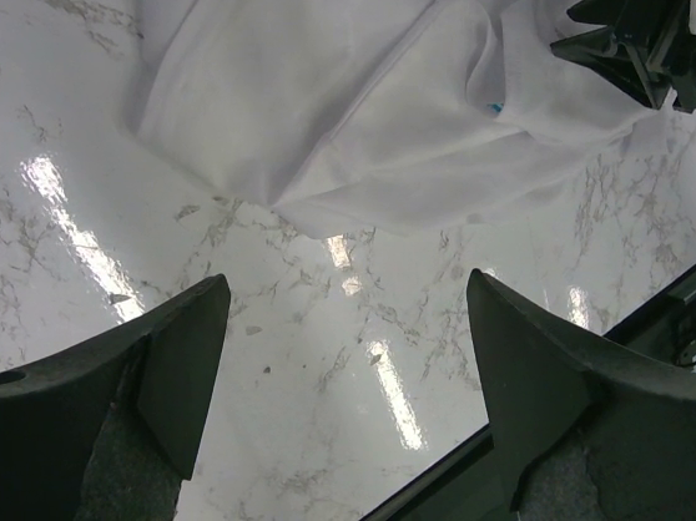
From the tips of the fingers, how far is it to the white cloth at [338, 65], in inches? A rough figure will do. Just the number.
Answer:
7
